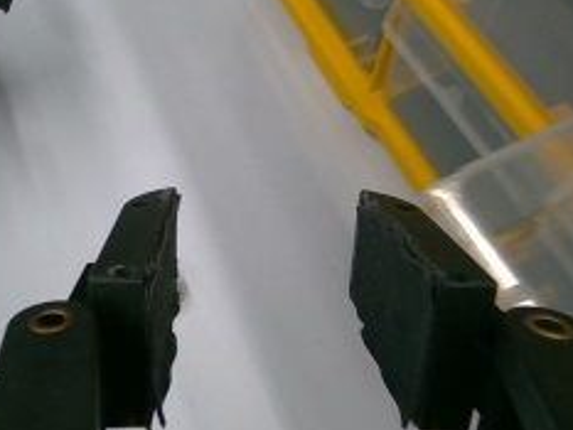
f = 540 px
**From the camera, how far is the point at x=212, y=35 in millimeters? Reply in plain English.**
Close to 390 mm.

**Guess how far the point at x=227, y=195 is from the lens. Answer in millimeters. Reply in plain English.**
336 mm.

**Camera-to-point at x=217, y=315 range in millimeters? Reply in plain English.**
Looks like 306 mm.

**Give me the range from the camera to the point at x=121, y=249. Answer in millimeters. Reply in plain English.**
Close to 78 mm.

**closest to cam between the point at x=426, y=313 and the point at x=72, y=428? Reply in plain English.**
It looks like the point at x=72, y=428 is nearer.

